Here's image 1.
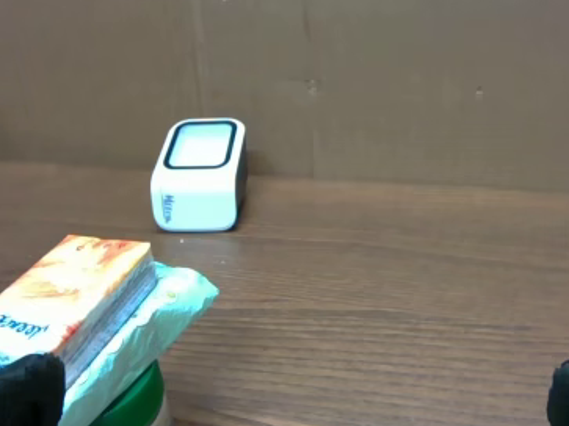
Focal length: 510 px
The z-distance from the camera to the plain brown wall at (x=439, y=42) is 54cm.
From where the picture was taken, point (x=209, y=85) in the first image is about 64cm away.
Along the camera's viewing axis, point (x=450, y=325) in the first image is 38cm out.
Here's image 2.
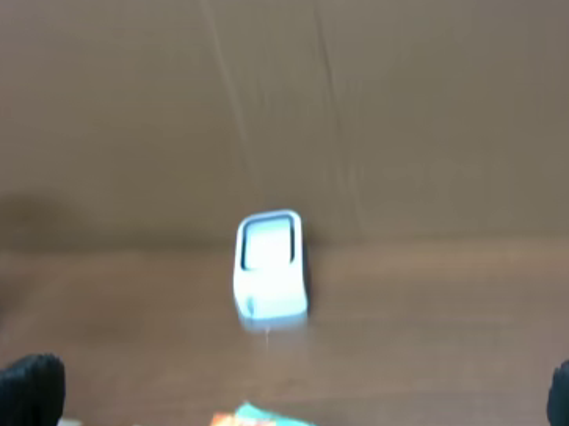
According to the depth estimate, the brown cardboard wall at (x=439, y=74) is 58cm from the camera.
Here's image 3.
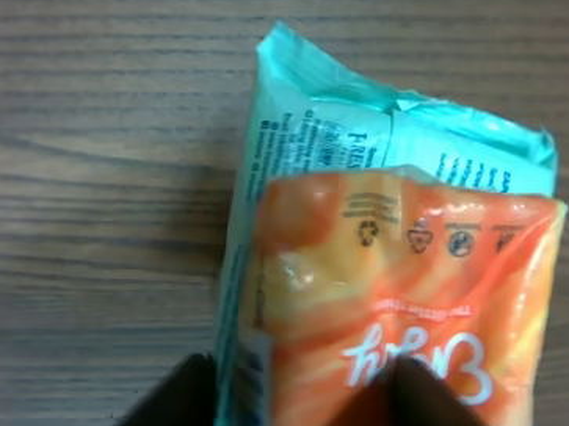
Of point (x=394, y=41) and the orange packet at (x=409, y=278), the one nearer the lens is the orange packet at (x=409, y=278).
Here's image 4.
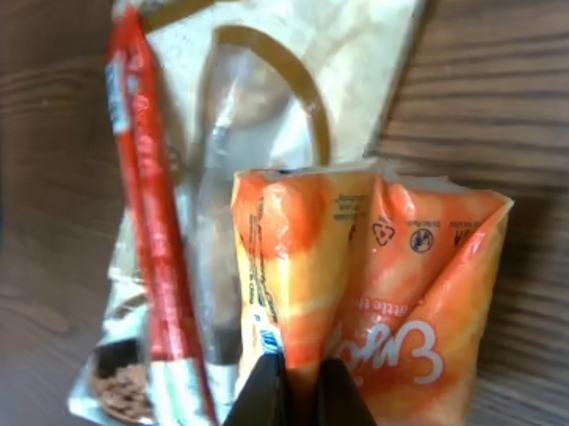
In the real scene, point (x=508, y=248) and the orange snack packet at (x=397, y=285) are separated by 5cm, point to point.
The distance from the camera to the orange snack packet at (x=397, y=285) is 10cm.
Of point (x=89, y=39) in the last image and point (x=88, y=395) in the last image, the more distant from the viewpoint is point (x=89, y=39) in the last image.
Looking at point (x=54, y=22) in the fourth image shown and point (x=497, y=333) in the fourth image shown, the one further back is point (x=54, y=22) in the fourth image shown.
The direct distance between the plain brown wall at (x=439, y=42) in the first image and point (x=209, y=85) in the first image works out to 28cm.
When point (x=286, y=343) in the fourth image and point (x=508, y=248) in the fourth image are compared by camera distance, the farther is point (x=508, y=248) in the fourth image.
